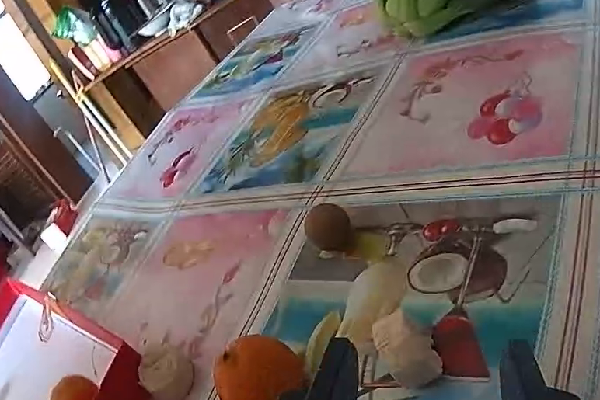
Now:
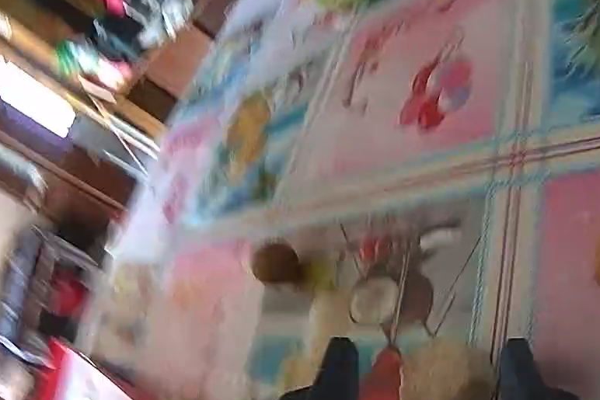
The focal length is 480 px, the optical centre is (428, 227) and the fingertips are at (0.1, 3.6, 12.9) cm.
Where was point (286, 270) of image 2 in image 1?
[333, 239]
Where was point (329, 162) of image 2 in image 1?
[385, 157]
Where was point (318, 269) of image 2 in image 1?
[371, 242]
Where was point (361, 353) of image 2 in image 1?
[424, 316]
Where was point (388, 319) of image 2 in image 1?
[455, 287]
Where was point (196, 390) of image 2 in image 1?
[189, 345]
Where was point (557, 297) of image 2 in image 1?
out of view
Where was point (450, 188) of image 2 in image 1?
[524, 189]
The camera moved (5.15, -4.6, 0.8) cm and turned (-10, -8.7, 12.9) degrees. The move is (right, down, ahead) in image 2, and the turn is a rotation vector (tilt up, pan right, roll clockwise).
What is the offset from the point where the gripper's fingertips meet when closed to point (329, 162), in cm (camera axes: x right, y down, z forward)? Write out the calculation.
Match in image 1: (385, 157)
Lens distortion: small
Corrected for the turn = (385, 157) rotated by (10, 8.7, -12.9) degrees = (433, 73)
Parallax in x = 433 - 329 = 104 px
Pixels from centre = 433 - 428 = 5 px
Depth = (focal length · move right - pixels from centre · move ahead) / parallax = (480 · 5.15 - 5 · 0.8) / 104 = (2472 - 4) / 104 = 2468 / 104 = 23.7 cm
Right of the camera = (x - centre x) · depth / focal length = (329 - 428) · 23.7 / 480 = -4.9 cm
Down from the camera = (y - centre y) · depth / focal length = (162 - 227) · 23.7 / 480 = -3.2 cm
From the fingertips = (right, down, depth) - fingertips = (-4.9, -3.2, 23.7) - (0.1, 3.6, 12.9) = (-5.0, -6.8, 10.8) cm
Would closing now pinch that exact spot? no
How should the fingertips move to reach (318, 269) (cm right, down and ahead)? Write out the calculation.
Match in image 1: (371, 242)
Lens distortion: small
Corrected for the turn = (371, 242) rotated by (10, 8.7, -12.9) degrees = (439, 163)
Parallax in x = 439 - 318 = 121 px
Pixels from centre = 439 - 428 = 11 px
Depth = (focal length · move right - pixels from centre · move ahead) / parallax = (480 · 5.15 - 11 · 0.8) / 121 = (2472 - 8.8) / 121 = 2463.2 / 121 = 20.4 cm
Right of the camera ≈ -4.8 cm
Down from the camera ≈ 1.9 cm
From the fingertips = (right, down, depth) - fingertips = (-4.8, 1.9, 20.4) - (0.1, 3.6, 12.9) = (-4.9, -1.7, 7.5) cm
Would closing now pinch that exact spot? no
